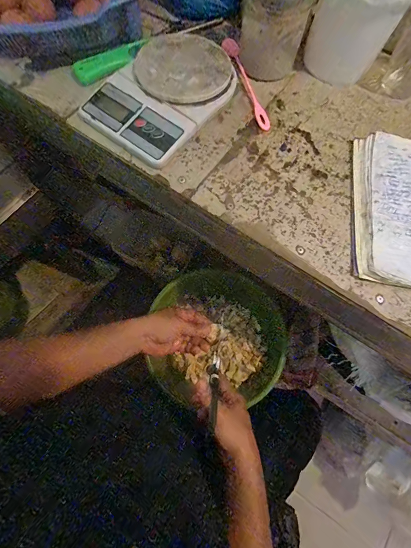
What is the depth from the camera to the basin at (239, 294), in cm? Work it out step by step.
Edge pixels: (147, 357), (286, 357)
Real size parallel to the image plane ~ 31.5 cm
Apparent size = 286 - 147 = 139 px
Focal length ~ 280 px
Distance from the camera = focal length * real size / apparent size = 280 * 31.5 / 139 = 63.5 cm
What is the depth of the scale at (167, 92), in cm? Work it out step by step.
Edge pixels: (112, 141), (213, 41)
Real size parallel to the image plane ~ 20.0 cm
Apparent size = sqrt((213 - 112)**2 + (141 - 41)**2) = 142 px
Distance from the camera = focal length * real size / apparent size = 280 * 20.0 / 142 = 39.4 cm
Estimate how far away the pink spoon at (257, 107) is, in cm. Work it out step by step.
Edge pixels: (226, 37), (268, 130)
Real size parallel to the image plane ~ 15.3 cm
Apparent size = sqrt((268 - 226)**2 + (130 - 37)**2) = 102 px
Distance from the camera = focal length * real size / apparent size = 280 * 15.3 / 102 = 42.0 cm
